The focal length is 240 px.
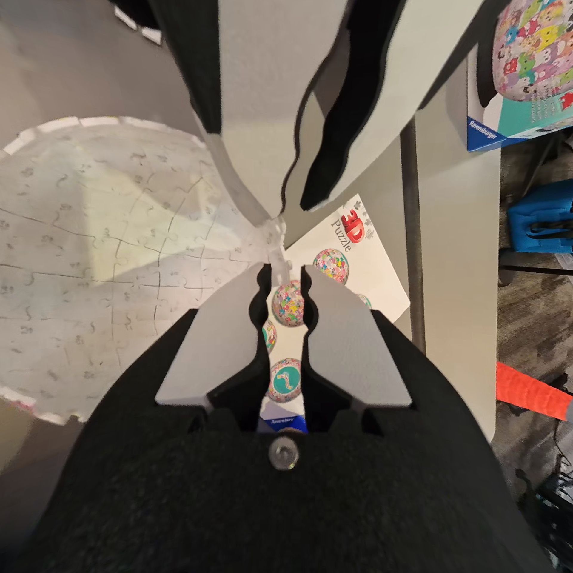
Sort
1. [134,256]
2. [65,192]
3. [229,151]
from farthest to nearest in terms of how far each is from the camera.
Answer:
[134,256]
[65,192]
[229,151]

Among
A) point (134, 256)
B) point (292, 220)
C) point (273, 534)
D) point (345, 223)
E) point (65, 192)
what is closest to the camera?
point (273, 534)

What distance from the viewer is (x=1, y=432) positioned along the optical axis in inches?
6.15

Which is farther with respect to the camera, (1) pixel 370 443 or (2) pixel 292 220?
(2) pixel 292 220

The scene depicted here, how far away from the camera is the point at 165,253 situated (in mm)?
175

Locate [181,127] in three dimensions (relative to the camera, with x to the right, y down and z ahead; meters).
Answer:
(-0.076, -0.115, 0.175)

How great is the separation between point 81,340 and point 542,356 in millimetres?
2791

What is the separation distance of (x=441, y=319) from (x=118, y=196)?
36.4 centimetres

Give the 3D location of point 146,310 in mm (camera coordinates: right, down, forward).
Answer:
(-99, 17, 169)

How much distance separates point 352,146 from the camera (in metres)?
0.08

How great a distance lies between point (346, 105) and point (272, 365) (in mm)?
205

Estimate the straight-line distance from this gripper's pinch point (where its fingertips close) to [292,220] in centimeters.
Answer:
9.0

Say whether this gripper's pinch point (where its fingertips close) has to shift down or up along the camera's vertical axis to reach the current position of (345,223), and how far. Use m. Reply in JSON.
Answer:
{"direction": "up", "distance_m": 0.053}

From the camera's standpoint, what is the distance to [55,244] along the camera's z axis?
0.407ft

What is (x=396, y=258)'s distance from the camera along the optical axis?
10.77 inches

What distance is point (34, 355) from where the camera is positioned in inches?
4.13

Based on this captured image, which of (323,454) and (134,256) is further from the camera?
(134,256)

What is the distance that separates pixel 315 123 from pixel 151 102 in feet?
0.42

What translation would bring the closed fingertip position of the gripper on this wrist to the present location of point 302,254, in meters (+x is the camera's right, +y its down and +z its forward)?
(0.015, -0.019, 0.082)

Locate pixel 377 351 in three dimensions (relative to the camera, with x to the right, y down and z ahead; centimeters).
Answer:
(2.9, 2.1, 7.6)

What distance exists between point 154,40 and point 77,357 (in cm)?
20.3

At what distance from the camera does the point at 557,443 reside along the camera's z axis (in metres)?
2.22

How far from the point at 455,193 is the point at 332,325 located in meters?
0.31

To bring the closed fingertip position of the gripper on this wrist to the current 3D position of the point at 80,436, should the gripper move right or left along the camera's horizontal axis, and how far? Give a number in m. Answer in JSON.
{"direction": "left", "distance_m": 0.047}

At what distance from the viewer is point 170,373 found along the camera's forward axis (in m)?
0.07

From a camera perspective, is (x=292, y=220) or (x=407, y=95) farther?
(x=292, y=220)

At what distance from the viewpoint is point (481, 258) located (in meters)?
0.33
